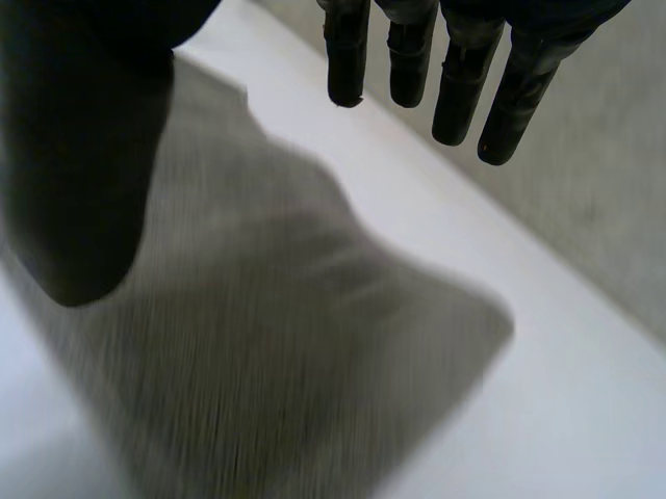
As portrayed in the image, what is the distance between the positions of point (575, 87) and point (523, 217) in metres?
0.19

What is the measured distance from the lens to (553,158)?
579 mm

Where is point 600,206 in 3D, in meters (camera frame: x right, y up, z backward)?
(0.370, 0.054, -0.554)

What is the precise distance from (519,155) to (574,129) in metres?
0.08

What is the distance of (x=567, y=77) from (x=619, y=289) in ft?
0.98

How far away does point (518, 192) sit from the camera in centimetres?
61.4

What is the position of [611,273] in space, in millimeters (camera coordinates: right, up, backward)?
(388, -38, -560)

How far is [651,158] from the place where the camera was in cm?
51.3

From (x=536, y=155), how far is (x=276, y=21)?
1.830 ft

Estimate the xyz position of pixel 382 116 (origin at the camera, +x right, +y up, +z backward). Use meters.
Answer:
(0.087, 0.213, -0.674)

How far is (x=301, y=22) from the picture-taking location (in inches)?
31.54

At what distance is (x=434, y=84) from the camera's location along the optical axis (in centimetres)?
66.3

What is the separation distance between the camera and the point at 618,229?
546 mm

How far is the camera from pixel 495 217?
598 millimetres

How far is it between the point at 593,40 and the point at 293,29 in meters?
0.53

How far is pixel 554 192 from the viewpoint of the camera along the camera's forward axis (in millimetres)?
585

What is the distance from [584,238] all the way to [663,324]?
0.475 feet

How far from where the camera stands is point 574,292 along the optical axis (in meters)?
0.54
